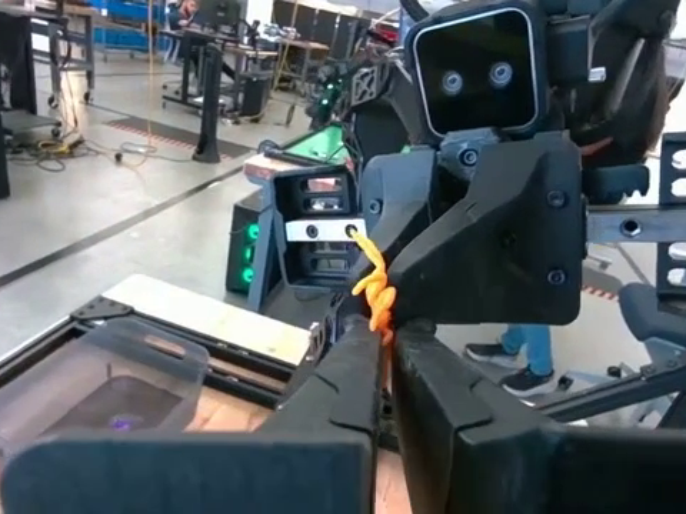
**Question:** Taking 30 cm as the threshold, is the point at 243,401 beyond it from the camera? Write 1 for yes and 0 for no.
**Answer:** 1

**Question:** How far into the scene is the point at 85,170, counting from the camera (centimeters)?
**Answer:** 347.6 cm.

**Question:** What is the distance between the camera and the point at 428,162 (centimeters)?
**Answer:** 16.2 cm.

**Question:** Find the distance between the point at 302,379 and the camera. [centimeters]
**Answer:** 60.9 cm.

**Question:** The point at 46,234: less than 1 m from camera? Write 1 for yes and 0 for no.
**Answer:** 0

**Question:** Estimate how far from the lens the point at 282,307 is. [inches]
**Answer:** 81.8 in.

